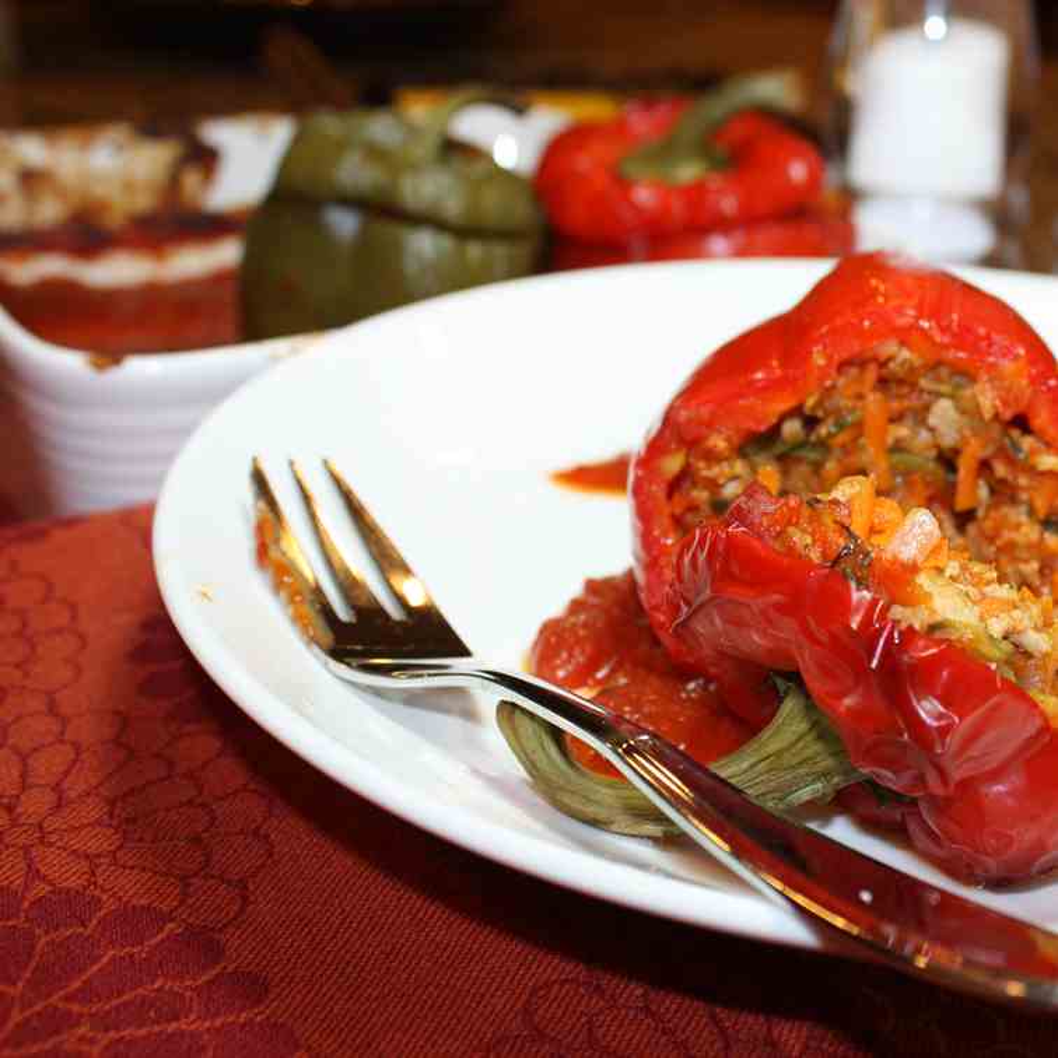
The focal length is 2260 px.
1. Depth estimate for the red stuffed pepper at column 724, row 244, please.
62.8 centimetres.
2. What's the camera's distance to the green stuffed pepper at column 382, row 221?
58.5 centimetres.
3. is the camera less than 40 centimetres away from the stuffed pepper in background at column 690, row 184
Nope.
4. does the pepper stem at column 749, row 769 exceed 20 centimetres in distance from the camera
Yep.
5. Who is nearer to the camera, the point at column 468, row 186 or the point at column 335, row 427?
The point at column 335, row 427.
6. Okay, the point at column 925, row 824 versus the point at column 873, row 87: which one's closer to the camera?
The point at column 925, row 824.
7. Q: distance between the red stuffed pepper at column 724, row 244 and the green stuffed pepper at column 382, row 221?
10.1 centimetres.
